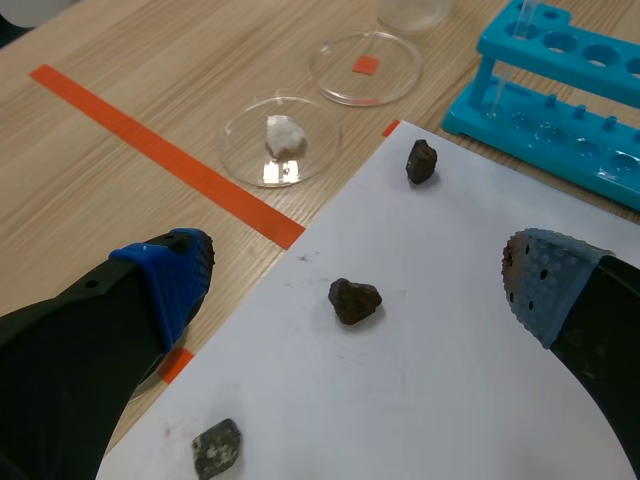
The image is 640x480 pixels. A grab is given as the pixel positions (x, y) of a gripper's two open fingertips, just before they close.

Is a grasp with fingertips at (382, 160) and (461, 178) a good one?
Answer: Yes

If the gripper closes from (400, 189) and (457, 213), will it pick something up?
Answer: No

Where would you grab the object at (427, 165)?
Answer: [[393, 159], [447, 180]]

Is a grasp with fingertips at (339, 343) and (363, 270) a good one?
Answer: Yes

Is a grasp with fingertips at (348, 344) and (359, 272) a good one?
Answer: Yes

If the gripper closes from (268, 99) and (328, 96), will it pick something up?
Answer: No

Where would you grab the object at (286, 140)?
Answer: [[254, 140], [318, 138]]

